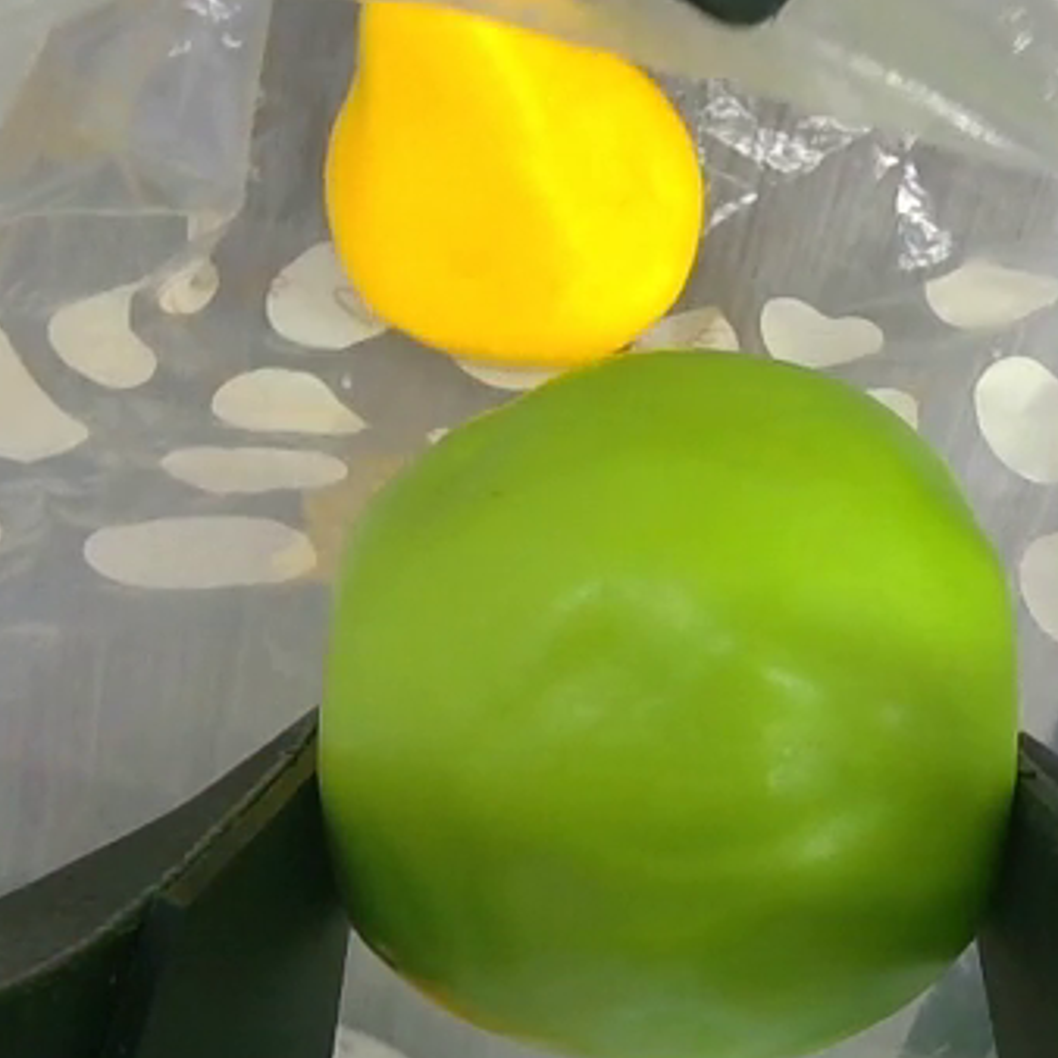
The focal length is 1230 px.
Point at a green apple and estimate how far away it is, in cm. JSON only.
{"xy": [674, 702], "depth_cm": 10.4}
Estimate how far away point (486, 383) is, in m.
0.307
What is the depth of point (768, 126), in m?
0.285
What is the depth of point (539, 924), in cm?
11.0
